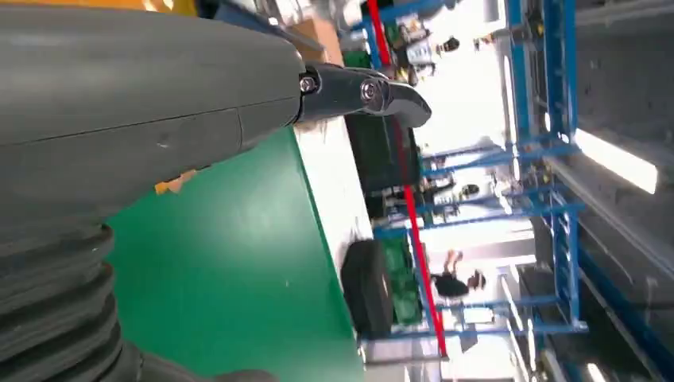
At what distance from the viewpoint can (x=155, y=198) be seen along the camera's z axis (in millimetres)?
387

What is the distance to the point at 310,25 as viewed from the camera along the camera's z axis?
702 mm

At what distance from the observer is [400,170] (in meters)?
1.71

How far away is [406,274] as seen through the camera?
98.13 inches
